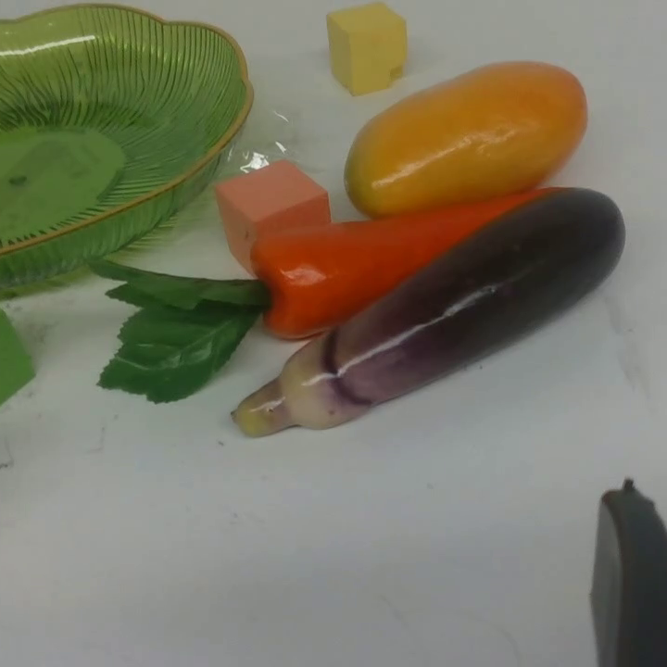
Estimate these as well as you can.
- Based on the image, is the aubergine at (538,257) more than 2 centimeters across? Answer in JSON.
- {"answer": true}
- Could you work out how the green plate at (11,140) must move to reach the pink cube at (274,200), in terms of the camera's left/right, up/down and forward/back? Answer in centimeters. Positive means right and up and forward. Answer in JSON.
- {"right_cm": 16.1, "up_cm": -5.4, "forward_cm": -12.2}
- Which way does the green plate at (11,140) have to go in the picture to reach the aubergine? Up or down? Answer in JSON.
- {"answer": "down"}
- Across the image, toward the aubergine, which way does the pink cube at (274,200) need to go? Left or right? Answer in JSON.
- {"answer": "right"}
- Camera-relative depth: does the aubergine move closer or farther to get to the green plate at (11,140)? Answer in JSON.
- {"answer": "farther"}
